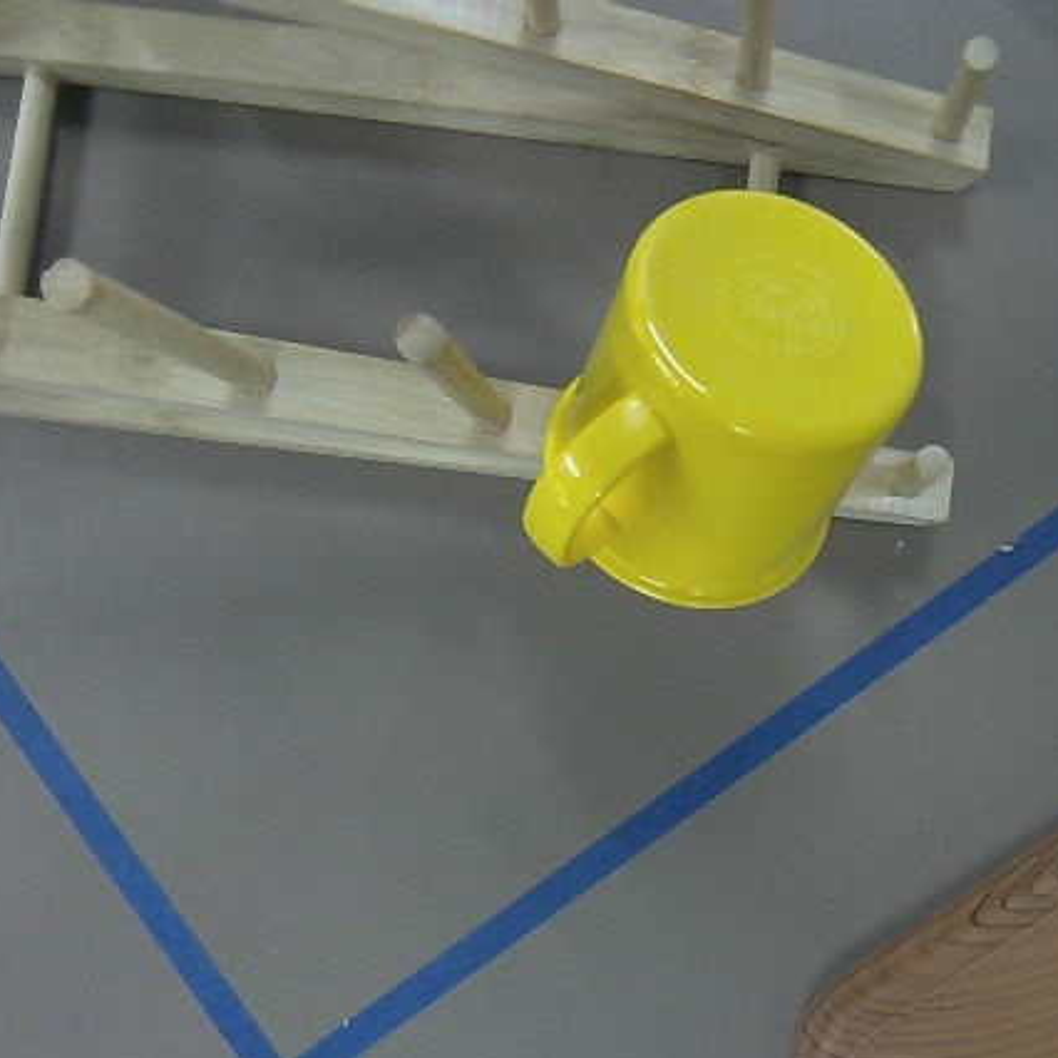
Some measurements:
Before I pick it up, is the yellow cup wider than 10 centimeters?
No.
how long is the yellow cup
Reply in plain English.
The length of the yellow cup is about 9.4 centimeters.
